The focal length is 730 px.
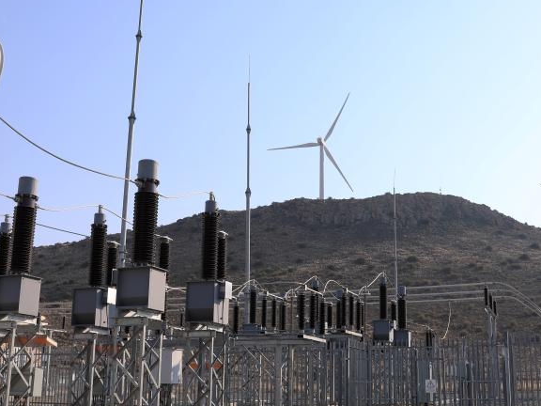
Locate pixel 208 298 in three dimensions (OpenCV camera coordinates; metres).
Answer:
(-1.27, 1.94, 14.90)

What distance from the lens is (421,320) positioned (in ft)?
188

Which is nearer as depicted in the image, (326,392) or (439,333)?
(326,392)

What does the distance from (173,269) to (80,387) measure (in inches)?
1939

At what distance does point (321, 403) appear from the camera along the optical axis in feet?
76.5

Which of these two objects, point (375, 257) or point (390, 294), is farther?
point (375, 257)

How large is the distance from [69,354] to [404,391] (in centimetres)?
1434

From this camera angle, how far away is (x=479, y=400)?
20.2 metres

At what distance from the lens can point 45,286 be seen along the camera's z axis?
7319 centimetres

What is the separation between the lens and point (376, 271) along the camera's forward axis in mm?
69660

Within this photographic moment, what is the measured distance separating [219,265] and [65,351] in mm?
14439

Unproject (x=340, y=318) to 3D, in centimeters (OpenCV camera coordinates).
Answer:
(253, 416, 2639)

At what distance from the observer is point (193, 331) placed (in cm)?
1545

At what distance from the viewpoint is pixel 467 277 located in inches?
2578

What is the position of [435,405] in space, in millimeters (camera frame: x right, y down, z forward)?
(5031, 6178, 22197)

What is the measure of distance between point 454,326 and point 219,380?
40.1 m

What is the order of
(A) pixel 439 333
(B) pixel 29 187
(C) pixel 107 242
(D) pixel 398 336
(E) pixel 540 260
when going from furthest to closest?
(E) pixel 540 260 → (A) pixel 439 333 → (D) pixel 398 336 → (C) pixel 107 242 → (B) pixel 29 187

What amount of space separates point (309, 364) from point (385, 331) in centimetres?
454

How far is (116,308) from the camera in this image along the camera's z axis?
13.6m

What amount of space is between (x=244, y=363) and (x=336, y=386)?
407 centimetres

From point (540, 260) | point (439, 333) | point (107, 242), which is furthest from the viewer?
point (540, 260)

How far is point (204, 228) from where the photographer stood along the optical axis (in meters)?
15.4

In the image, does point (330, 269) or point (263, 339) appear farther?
point (330, 269)
